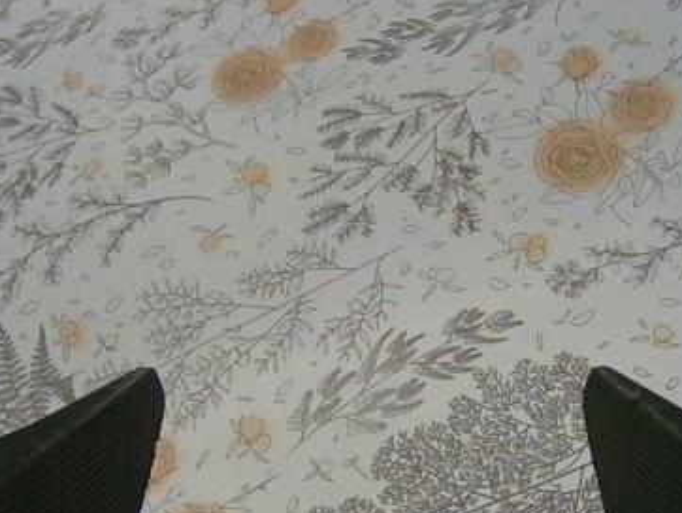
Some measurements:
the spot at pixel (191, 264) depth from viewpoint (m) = 0.359
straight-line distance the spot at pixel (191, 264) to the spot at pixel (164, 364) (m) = 0.051
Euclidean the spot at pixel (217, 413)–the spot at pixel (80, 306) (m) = 0.095
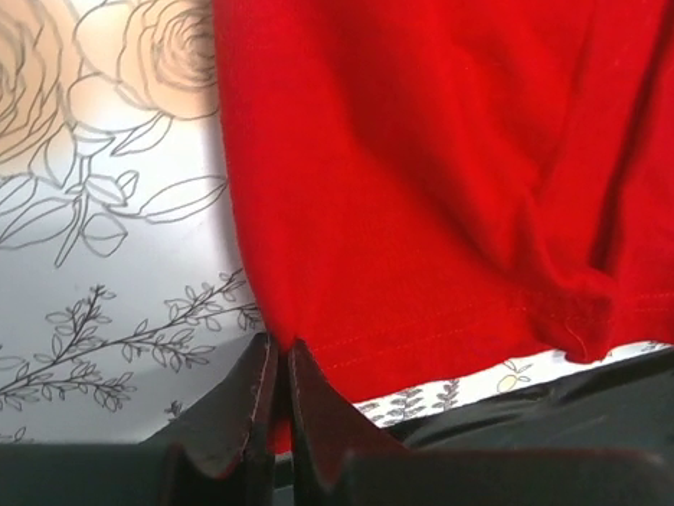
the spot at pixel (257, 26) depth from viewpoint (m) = 0.113
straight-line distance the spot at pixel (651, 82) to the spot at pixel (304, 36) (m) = 0.112
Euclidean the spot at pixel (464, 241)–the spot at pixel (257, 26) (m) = 0.082
